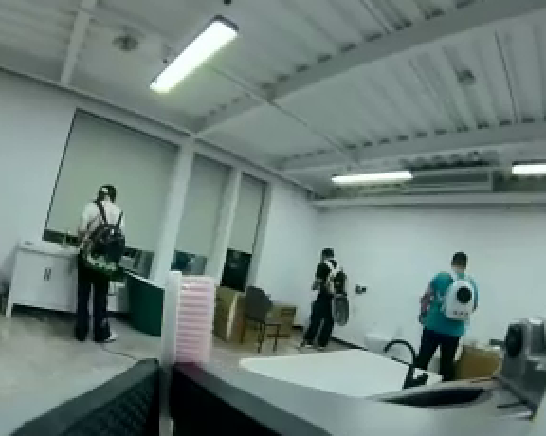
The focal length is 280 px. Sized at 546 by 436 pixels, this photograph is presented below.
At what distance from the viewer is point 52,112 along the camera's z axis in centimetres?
257.9

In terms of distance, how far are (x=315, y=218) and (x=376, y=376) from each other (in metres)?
4.184

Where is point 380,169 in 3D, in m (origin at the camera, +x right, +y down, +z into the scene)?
(1.567, -0.684, 4.351)

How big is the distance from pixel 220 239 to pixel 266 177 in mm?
1397

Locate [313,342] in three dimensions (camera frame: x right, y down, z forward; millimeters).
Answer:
(684, 1838, 4318)

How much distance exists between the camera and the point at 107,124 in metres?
3.151

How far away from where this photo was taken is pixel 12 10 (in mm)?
1474

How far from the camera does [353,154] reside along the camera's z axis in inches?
160.65

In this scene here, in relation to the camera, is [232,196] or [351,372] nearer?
[351,372]

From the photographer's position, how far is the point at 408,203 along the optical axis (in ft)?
15.170

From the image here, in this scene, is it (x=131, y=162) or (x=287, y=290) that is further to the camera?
(x=287, y=290)

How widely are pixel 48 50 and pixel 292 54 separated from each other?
8.137ft

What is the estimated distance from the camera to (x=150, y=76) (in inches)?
108.60

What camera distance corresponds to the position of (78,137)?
287.4 centimetres

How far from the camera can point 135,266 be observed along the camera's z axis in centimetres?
348.9

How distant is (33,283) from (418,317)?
16.689 feet

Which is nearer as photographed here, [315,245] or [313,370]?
[313,370]
